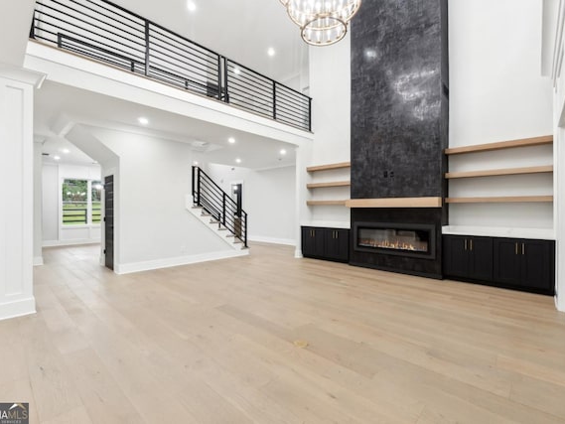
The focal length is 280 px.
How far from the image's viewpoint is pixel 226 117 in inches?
209

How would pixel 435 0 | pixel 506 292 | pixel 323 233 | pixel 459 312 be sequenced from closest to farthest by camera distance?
pixel 459 312 < pixel 506 292 < pixel 435 0 < pixel 323 233

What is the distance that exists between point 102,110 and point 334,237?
16.5 feet

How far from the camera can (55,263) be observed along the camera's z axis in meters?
6.52

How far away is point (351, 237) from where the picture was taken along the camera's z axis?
240 inches

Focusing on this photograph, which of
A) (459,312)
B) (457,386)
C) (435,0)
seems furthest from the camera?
(435,0)

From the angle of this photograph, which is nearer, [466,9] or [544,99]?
[544,99]

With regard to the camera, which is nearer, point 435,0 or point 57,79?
point 57,79

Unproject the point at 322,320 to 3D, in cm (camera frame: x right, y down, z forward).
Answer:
(44, 118, 304)

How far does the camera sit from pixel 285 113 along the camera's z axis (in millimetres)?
7676

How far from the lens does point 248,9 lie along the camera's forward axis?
6.40 meters

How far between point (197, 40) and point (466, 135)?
23.3 feet

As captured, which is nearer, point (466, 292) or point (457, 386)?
point (457, 386)

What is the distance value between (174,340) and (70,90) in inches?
138

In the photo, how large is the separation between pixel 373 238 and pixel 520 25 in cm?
428

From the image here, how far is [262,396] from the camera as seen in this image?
1794mm

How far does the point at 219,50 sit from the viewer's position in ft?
26.8

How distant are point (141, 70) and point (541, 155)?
8.55 metres

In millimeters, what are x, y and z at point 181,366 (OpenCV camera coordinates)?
(-783, 1198, 2150)

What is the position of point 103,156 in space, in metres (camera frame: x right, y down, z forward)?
(-3.77, -1.17, 5.86)

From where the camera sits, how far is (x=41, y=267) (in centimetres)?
606

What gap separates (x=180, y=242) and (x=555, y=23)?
6654 mm

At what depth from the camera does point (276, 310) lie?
11.0 ft
